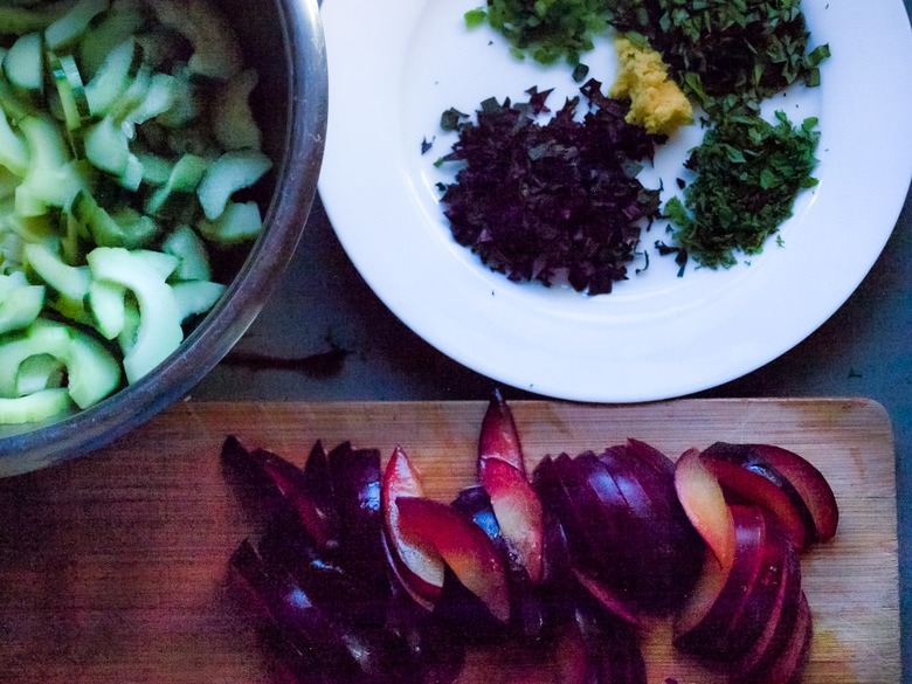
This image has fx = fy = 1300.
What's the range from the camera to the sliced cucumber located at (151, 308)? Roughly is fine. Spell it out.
forty-eight centimetres
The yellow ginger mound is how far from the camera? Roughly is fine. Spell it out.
fifty-seven centimetres
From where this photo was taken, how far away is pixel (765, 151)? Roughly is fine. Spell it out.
fifty-eight centimetres
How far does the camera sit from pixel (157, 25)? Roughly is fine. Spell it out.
fifty centimetres
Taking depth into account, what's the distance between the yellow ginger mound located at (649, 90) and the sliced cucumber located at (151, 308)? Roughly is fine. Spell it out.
twenty-four centimetres
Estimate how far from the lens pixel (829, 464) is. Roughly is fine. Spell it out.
fifty-eight centimetres
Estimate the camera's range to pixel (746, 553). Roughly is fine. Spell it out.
fifty-five centimetres
